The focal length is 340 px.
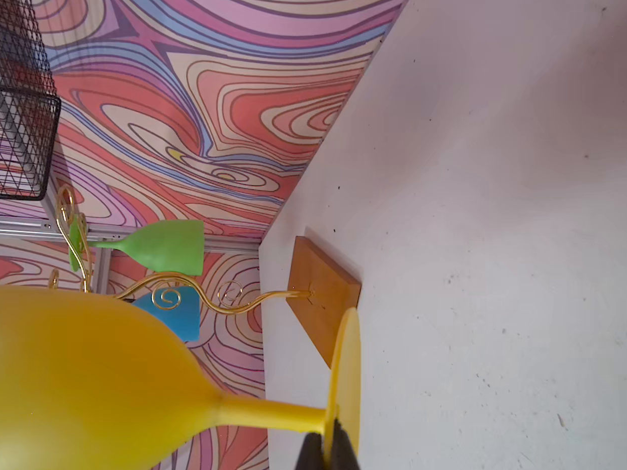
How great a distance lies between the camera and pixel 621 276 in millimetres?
185

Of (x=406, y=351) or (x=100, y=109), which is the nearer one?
(x=406, y=351)

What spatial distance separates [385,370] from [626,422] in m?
0.22

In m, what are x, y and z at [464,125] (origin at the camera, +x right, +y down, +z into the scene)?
(0.133, -0.090, 0.301)

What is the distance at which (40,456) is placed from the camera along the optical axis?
4.19 inches

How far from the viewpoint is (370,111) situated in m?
0.45

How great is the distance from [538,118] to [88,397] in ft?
0.97

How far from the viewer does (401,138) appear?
384mm

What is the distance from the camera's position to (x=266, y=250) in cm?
87.0

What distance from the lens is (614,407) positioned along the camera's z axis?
0.18 meters

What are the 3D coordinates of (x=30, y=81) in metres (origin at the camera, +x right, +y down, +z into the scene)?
(-0.397, -0.201, 0.496)

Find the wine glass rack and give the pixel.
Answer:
(319, 295)

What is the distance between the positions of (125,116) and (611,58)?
616 mm

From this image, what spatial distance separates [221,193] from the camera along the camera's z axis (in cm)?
77.1

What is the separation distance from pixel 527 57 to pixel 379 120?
191 mm

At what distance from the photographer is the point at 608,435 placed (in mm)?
182

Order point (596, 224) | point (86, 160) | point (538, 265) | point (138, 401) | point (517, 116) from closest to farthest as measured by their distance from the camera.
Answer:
point (138, 401) < point (596, 224) < point (538, 265) < point (517, 116) < point (86, 160)
